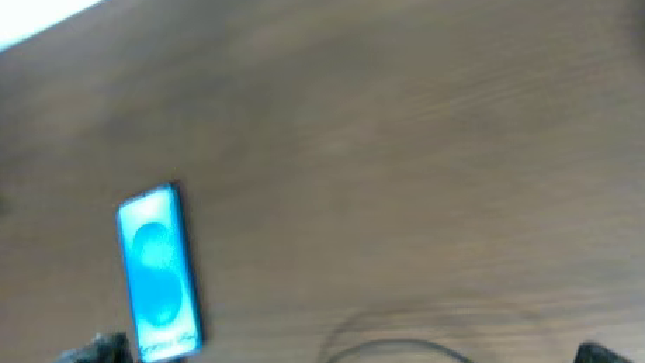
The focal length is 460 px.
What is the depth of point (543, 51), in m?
0.340
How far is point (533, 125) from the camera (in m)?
0.336
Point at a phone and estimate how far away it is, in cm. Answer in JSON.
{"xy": [149, 214], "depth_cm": 44.7}
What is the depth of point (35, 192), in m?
0.529
